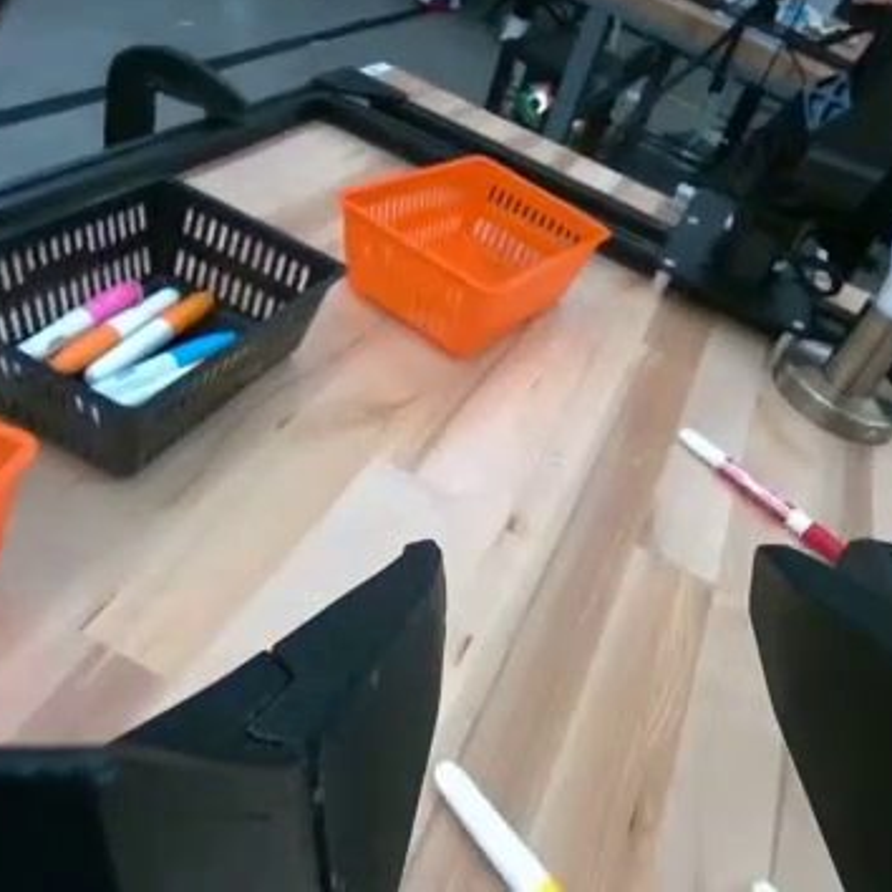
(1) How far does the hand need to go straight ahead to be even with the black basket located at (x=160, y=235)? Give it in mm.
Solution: Around 334 millimetres forward.
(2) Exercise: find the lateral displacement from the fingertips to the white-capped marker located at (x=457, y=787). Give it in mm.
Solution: Maybe 36 millimetres to the left.
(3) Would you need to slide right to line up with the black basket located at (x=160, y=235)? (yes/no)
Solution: no
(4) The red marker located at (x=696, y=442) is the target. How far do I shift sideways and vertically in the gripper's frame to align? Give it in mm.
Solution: Go 86 millimetres to the right and 107 millimetres down.
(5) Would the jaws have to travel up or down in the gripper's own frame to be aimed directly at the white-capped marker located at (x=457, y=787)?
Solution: Move down.
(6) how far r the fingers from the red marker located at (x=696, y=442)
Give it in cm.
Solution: Looks like 38.5 centimetres.
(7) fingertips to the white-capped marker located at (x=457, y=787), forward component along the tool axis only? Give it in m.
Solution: About 0.123 metres.
